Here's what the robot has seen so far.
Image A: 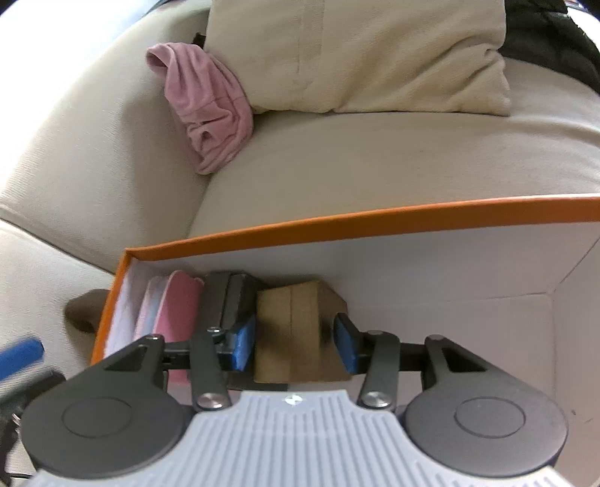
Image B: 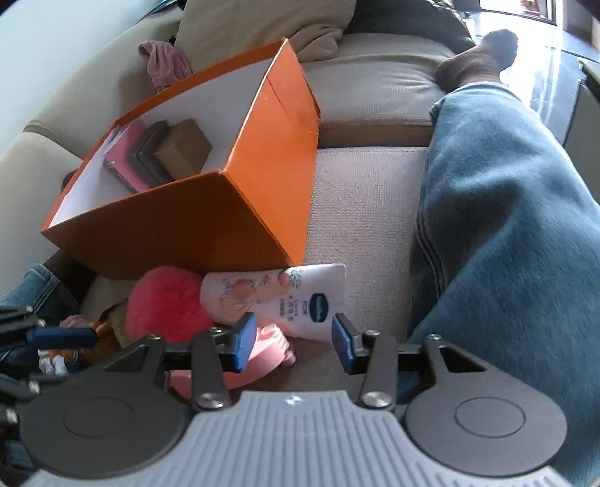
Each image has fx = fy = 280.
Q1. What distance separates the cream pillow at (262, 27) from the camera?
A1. 384mm

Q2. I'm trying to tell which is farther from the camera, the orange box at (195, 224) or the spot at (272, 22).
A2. The spot at (272, 22)

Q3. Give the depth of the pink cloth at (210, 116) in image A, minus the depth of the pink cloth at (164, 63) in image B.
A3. -143mm

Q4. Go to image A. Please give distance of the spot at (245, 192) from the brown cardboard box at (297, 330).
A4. 217mm

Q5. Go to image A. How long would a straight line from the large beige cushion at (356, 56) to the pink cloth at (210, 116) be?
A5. 187mm

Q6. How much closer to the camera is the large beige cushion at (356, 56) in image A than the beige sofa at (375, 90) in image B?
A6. 86mm

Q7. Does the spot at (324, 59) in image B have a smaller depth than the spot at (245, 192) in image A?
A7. Nope

